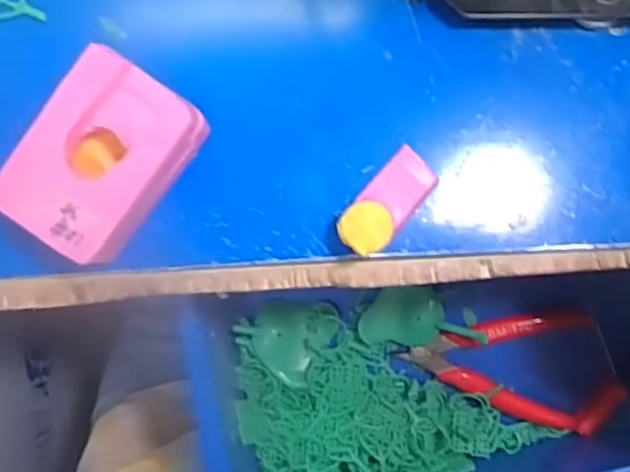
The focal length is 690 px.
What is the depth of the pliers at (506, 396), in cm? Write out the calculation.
Opposite edges: (400, 353), (617, 407)
Actual size parallel to the image plane ≈ 14.1 cm
Size in pixels = √((617 - 400)² + (407 - 353)²) = 224 px
Depth = focal length × actual size / size in pixels = 690 × 14.1 / 224 = 43.4 cm
